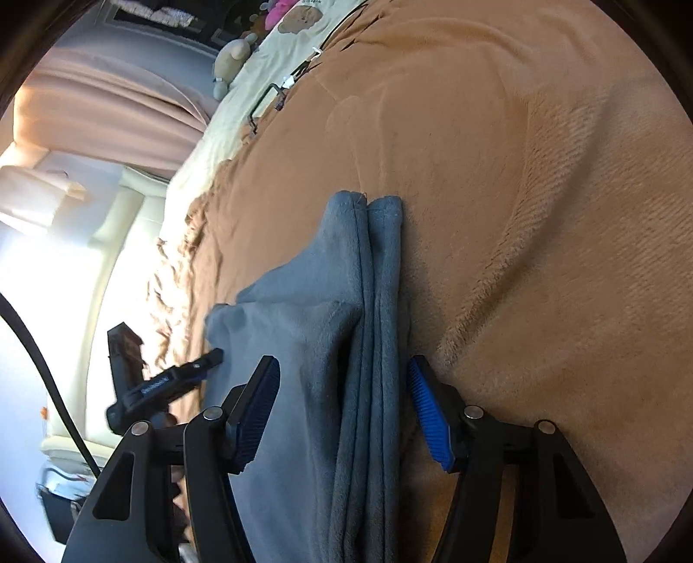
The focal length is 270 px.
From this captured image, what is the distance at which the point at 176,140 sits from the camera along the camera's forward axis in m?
1.12

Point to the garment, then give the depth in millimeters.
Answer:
(338, 325), 117 millimeters

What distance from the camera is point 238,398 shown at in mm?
85

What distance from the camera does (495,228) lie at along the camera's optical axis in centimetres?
10.1

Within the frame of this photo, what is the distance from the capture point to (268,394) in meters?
0.10

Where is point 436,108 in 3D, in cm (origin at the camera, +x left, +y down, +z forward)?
(-5.6, -11.2, 13.7)

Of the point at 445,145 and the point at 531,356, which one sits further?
the point at 445,145

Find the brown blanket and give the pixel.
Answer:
[520, 217]

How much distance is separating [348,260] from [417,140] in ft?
0.28

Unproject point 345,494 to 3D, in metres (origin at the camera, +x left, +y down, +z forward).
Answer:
(0.000, 0.081, 0.088)

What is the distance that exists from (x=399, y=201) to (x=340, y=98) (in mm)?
184

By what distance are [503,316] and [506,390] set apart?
0.093 feet

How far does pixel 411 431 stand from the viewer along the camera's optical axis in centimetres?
10.5

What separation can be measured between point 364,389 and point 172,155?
1.66m

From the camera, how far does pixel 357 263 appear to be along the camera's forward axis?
13.1 centimetres

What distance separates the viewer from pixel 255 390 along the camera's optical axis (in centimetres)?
9.0

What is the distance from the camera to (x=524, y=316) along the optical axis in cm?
8.7

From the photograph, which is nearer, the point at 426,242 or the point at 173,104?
the point at 426,242

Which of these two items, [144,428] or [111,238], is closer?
[144,428]
